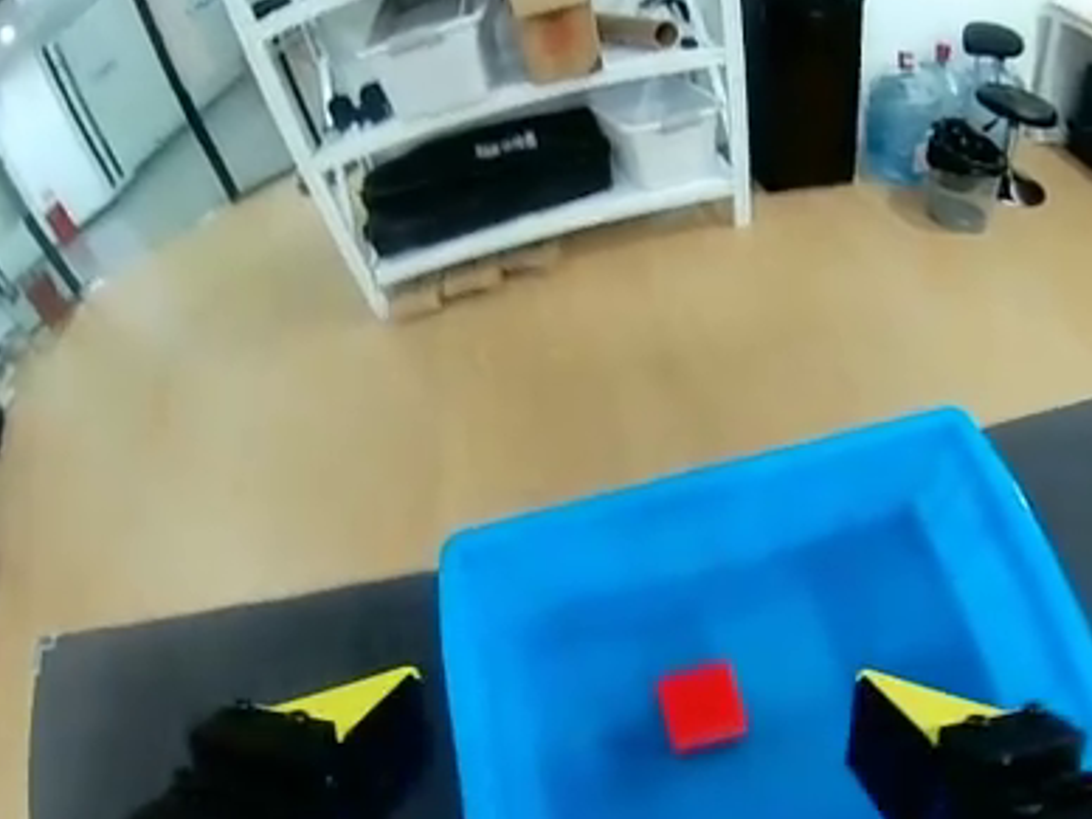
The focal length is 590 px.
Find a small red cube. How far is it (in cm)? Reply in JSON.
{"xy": [705, 710], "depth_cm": 20.8}
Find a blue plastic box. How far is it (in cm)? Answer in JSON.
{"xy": [885, 547], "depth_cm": 26.5}
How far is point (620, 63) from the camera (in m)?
1.17
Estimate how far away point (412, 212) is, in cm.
143.2
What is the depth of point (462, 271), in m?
1.60
